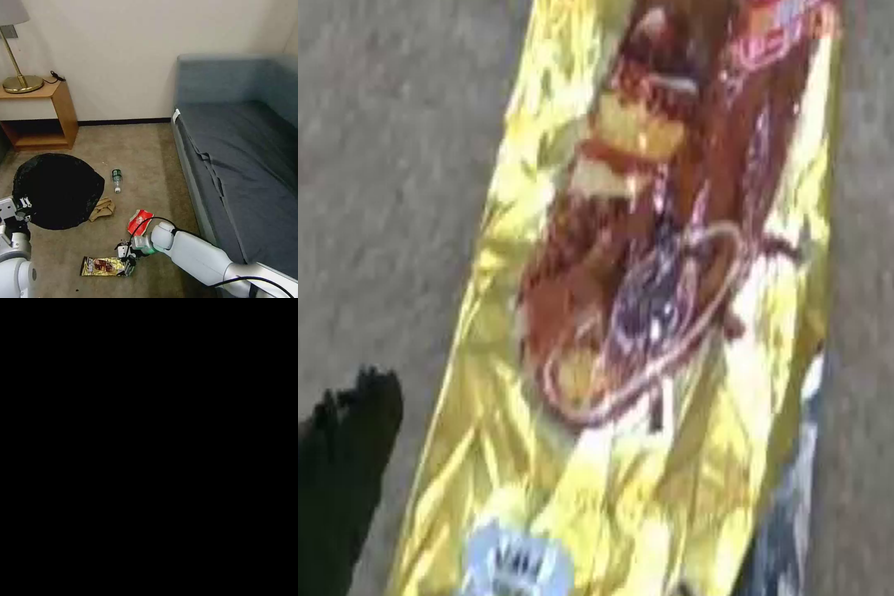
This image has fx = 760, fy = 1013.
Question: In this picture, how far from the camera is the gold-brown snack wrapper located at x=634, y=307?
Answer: The depth is 0.152 m.

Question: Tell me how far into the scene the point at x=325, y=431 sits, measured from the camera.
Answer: The camera is 0.105 m from the point at x=325, y=431.

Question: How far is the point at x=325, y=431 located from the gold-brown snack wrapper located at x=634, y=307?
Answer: roughly 0.066 m

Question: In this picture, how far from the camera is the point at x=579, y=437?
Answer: Close to 0.143 m.

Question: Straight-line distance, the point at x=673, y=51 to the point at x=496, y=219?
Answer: I get 0.050 m.

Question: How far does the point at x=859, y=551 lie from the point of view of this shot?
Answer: Somewhere near 0.152 m.

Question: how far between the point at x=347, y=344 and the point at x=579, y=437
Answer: Just about 0.055 m.

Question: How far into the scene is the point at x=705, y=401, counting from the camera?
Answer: It's 0.144 m away.

